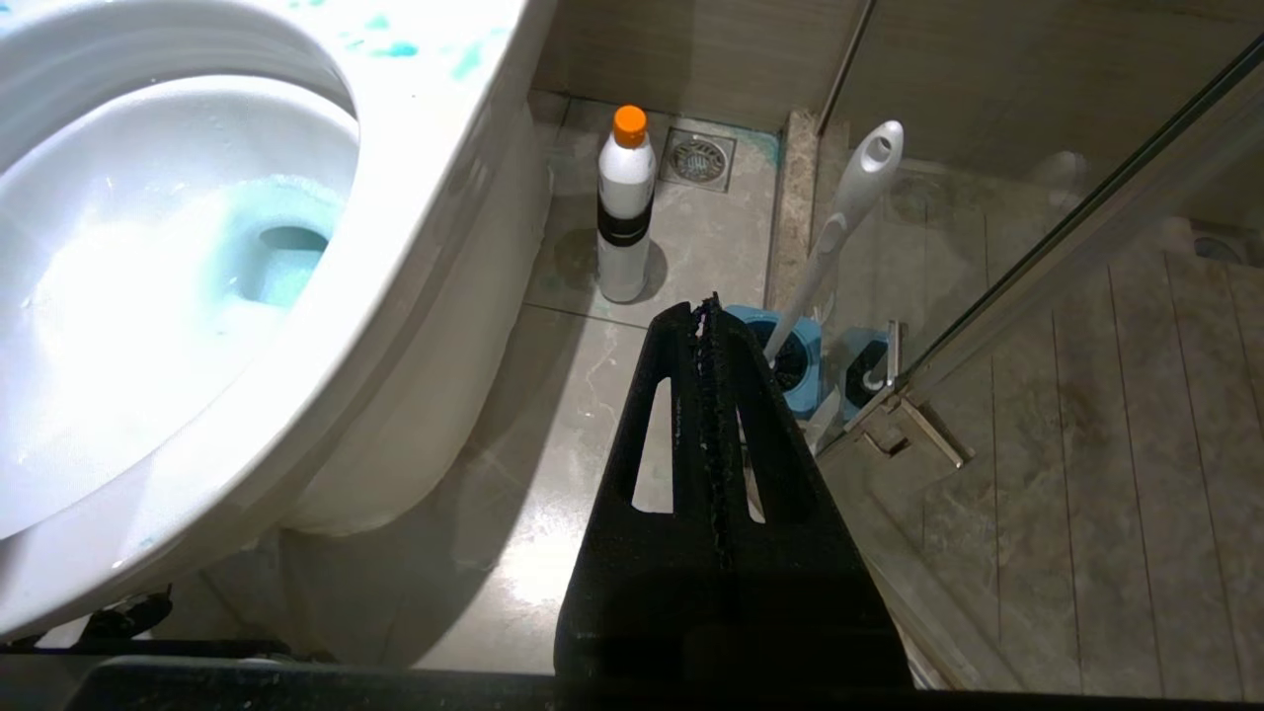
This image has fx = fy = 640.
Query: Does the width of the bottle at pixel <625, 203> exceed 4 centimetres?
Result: yes
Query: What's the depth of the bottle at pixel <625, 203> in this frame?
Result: 63.9 centimetres
